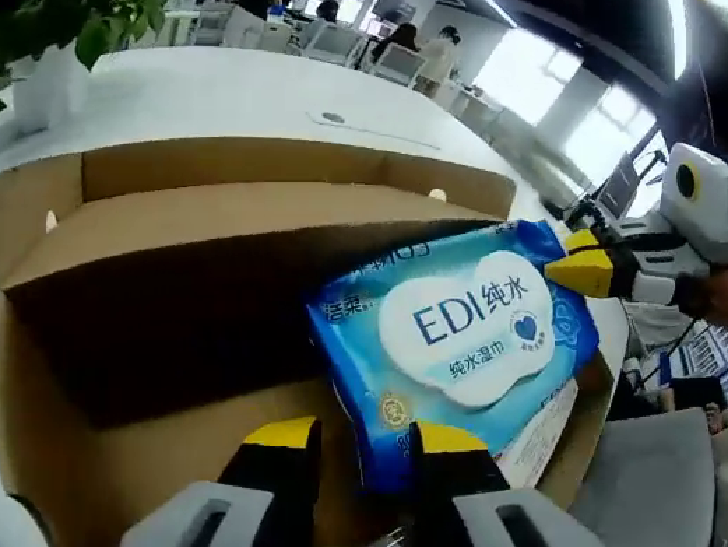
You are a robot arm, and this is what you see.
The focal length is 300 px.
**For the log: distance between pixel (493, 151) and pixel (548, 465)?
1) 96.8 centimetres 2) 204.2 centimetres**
1) 96.8 centimetres

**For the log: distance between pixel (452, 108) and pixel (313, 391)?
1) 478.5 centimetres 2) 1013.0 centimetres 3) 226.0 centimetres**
1) 478.5 centimetres

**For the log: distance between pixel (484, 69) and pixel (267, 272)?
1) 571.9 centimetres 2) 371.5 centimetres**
1) 571.9 centimetres

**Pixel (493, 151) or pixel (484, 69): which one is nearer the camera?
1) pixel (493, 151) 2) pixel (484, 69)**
1) pixel (493, 151)

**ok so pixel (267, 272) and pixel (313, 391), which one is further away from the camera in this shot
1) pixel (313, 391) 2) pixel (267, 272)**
1) pixel (313, 391)

